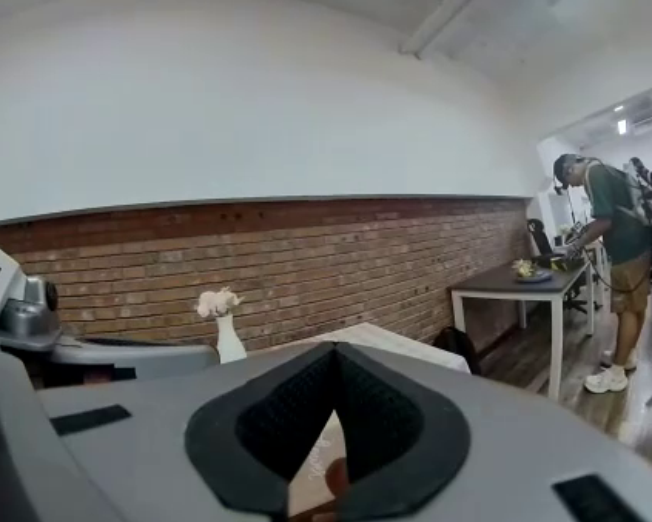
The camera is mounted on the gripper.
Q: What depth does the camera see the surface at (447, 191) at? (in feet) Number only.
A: 5.1
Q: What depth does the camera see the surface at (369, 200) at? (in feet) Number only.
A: 4.7
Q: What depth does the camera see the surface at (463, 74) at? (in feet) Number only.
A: 6.0
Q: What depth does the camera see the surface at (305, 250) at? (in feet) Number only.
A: 4.2
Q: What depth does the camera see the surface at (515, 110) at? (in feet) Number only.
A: 6.9
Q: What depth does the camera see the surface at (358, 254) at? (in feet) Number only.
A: 4.6
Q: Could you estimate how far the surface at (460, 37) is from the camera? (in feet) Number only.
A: 5.2
